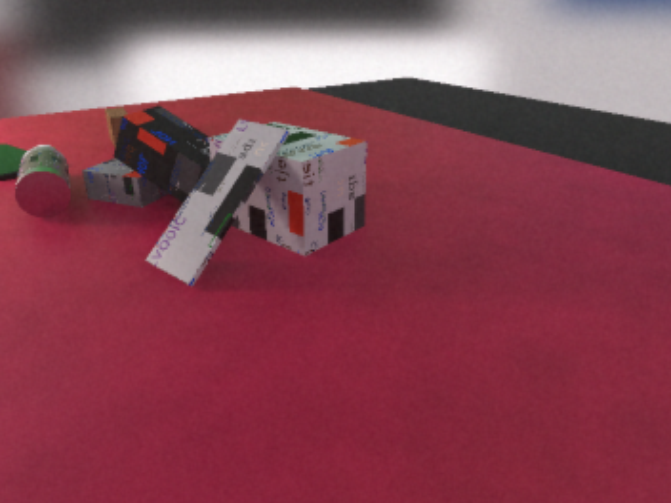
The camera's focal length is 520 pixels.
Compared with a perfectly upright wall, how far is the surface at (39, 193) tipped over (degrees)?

0 degrees.

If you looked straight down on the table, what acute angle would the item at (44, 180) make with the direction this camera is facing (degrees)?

26 degrees.

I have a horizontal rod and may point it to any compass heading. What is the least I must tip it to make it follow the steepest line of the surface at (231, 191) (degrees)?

42 degrees.

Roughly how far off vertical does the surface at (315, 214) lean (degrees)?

0 degrees.

